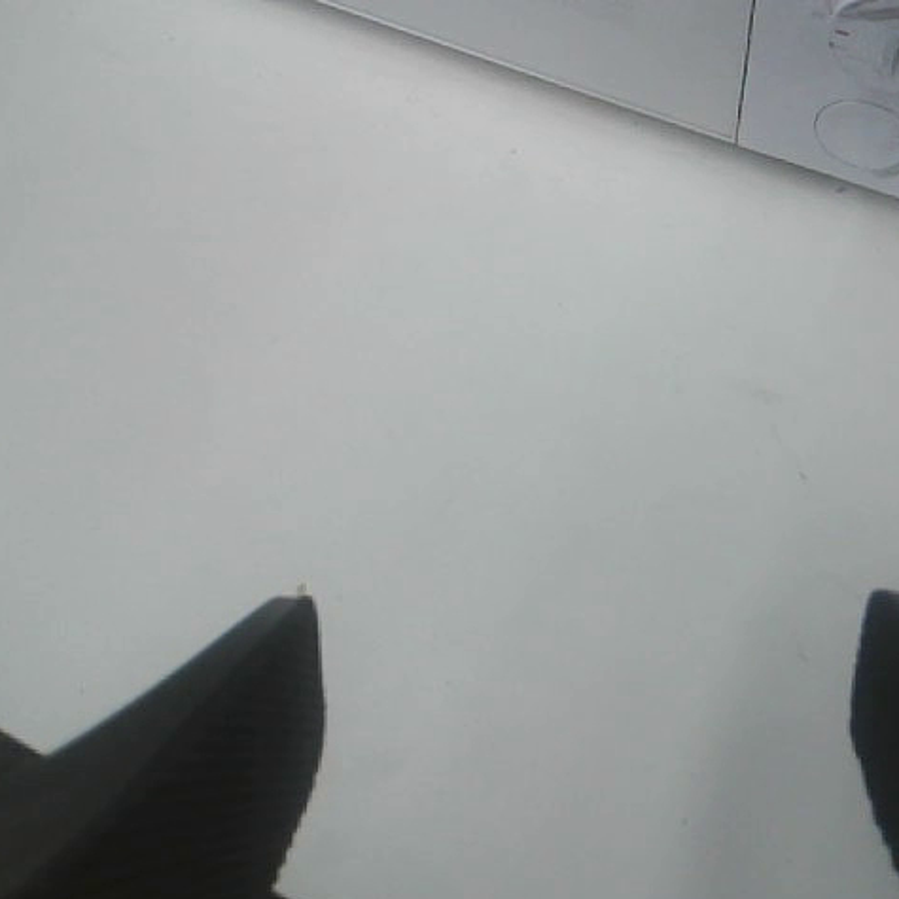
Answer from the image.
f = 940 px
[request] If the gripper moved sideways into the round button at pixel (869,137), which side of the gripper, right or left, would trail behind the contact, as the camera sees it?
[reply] left
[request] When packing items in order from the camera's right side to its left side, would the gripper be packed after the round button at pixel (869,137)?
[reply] yes
